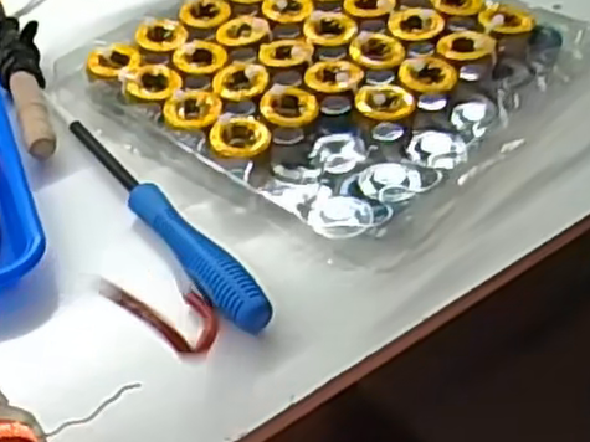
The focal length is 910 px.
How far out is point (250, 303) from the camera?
1.676ft

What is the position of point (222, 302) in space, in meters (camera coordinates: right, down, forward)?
(-0.041, 0.047, 0.515)

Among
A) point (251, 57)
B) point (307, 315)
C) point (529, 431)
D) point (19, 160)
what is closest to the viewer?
point (307, 315)

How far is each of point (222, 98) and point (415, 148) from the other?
0.446ft

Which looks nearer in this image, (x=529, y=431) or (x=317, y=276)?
(x=317, y=276)

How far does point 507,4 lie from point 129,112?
11.68 inches

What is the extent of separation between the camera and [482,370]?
1.57 m

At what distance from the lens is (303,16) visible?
0.70m

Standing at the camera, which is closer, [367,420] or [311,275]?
[311,275]

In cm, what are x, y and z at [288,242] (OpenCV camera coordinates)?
(-0.4, 1.4, 57.0)

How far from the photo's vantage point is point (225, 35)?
2.263ft

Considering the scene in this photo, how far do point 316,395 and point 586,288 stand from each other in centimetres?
111.5

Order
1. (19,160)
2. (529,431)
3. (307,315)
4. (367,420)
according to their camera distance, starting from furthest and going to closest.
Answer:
(529,431), (367,420), (19,160), (307,315)

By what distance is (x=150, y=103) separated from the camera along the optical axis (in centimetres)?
62.9

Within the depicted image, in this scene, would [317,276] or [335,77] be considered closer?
[317,276]

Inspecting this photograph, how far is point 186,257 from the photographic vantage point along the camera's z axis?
54.9 centimetres

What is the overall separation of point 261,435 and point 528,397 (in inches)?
45.65

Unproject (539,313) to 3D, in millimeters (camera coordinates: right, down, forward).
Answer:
(402, 155, 1537)

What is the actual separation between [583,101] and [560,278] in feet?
3.00

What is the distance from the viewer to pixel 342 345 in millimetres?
512

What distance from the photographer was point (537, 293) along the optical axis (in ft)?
5.04

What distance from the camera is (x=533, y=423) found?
1.54 meters

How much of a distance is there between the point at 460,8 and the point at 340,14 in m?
0.09
